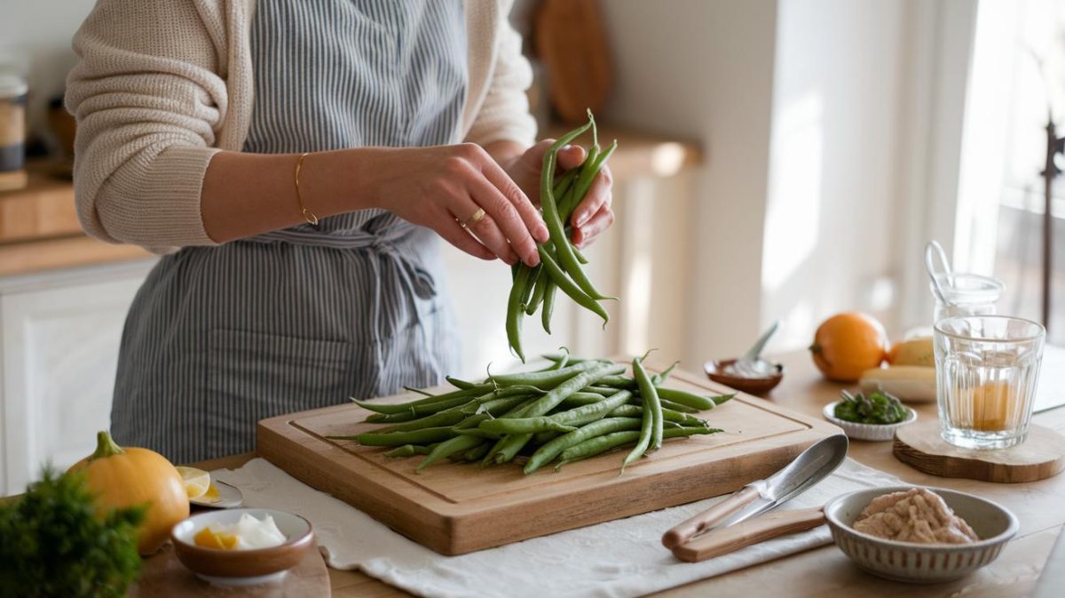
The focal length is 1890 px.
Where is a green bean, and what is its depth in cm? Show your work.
Pixel: (557, 219)
Endpoints: (553, 145), (564, 290)
Apparent size = sqrt((564 - 553)^2 + (290 - 145)^2) = 145 px
Physical size: about 13.0 cm
Depth = focal length * physical size / apparent size = 1890 * 13.0 / 145 = 169.4 cm
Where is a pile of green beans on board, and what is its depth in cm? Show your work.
Pixel: (540, 417)
Endpoints: (332, 436), (731, 394)
Apparent size = sqrt((731 - 332)^2 + (436 - 394)^2) = 401 px
Physical size: about 34.6 cm
Depth = focal length * physical size / apparent size = 1890 * 34.6 / 401 = 163.1 cm
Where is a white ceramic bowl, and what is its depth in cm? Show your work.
Pixel: (920, 554)
Endpoints: (832, 538), (1007, 539)
Apparent size = sqrt((1007 - 832)^2 + (539 - 538)^2) = 175 px
Physical size: about 13.0 cm
Depth = focal length * physical size / apparent size = 1890 * 13.0 / 175 = 140.4 cm
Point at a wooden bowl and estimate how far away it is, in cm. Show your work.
Pixel: (241, 559)
Endpoints: (175, 550), (313, 546)
Apparent size = sqrt((313 - 175)^2 + (550 - 546)^2) = 138 px
Physical size: about 10.0 cm
Depth = focal length * physical size / apparent size = 1890 * 10.0 / 138 = 137.0 cm
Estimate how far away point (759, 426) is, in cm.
170.4
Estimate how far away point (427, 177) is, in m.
1.58
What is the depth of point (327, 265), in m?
1.87
